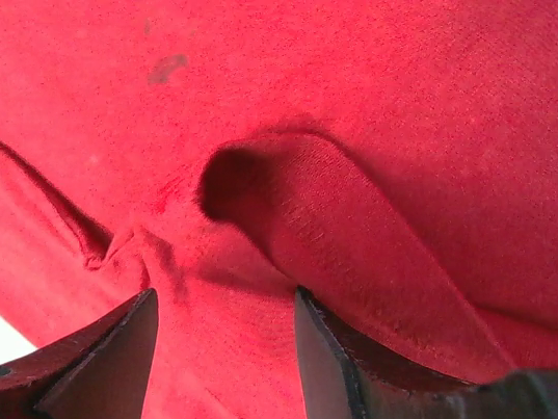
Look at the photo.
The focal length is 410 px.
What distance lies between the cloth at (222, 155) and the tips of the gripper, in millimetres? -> 51 millimetres
